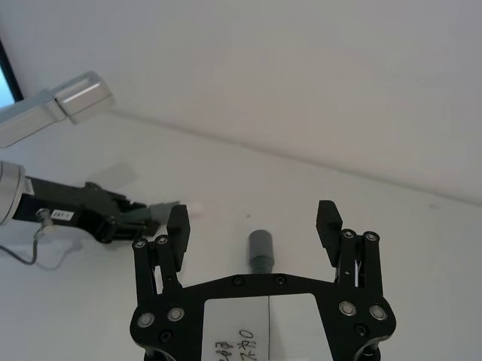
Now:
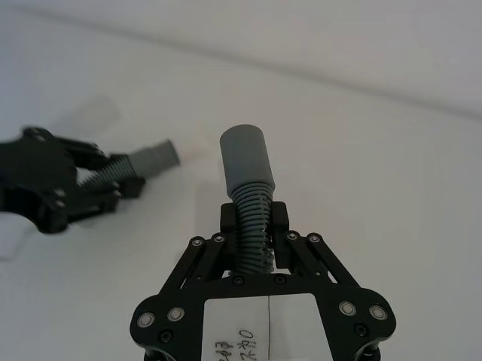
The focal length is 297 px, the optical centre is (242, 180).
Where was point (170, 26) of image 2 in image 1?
[175, 155]
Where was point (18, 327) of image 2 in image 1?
[60, 350]
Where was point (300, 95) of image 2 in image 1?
[262, 200]
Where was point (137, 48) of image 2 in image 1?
[151, 167]
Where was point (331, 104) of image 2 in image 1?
[283, 205]
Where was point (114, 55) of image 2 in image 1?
[135, 171]
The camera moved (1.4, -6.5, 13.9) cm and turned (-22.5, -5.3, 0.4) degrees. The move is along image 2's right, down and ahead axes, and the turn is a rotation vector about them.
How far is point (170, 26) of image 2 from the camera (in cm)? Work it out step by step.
Same point in image 1: (175, 155)
Lens distortion: small
With the camera's turn undone = (175, 155) rotated by (22.5, 5.3, -0.4) degrees = (197, 29)
Disparity in x = 197 - 170 = 27 px
Pixels from centre = 197 - 242 = -45 px
Depth = (focal length × move right - pixels from centre × move ahead) / disparity = (297 × 1.4 - (-45) × 13.9) / 27 = (415.8 - (-625.5)) / 27 = 1041.3 / 27 = 38.6 cm
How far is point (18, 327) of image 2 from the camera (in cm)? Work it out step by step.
Same point in image 1: (60, 350)
Lens distortion: small
With the camera's turn undone = (60, 350) rotated by (22.5, 5.3, -0.4) degrees = (116, 215)
Disparity in y = 215 - 327 = -112 px
Pixels from centre = 215 - 180 = 35 px
Depth = (focal length × move down - pixels from centre × move ahead) / disparity = (297 × (-6.5) - 35 × 13.9) / (-112) = (-1930.5 - 486.5) / (-112) = -2417 / (-112) = 21.6 cm
